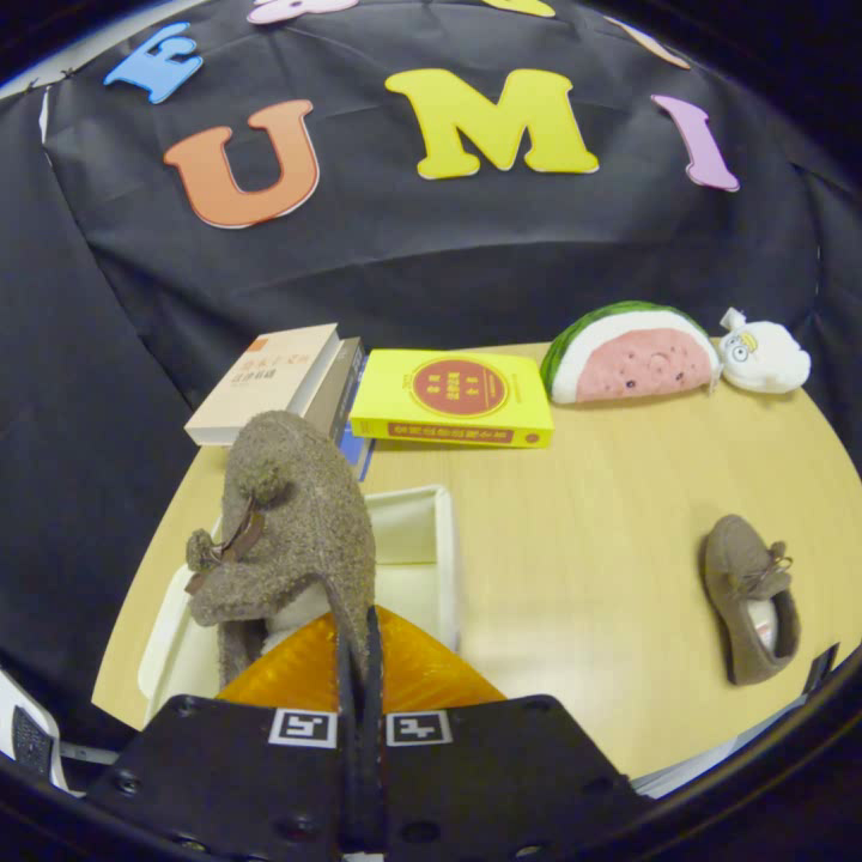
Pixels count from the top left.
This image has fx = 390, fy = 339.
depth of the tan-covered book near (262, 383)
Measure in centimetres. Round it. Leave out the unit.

54

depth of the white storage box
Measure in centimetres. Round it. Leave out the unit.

31

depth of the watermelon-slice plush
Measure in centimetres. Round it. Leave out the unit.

44

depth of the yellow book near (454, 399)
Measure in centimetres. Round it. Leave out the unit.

51

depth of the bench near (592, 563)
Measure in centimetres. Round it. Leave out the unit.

34

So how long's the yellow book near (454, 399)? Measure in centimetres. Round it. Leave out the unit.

27

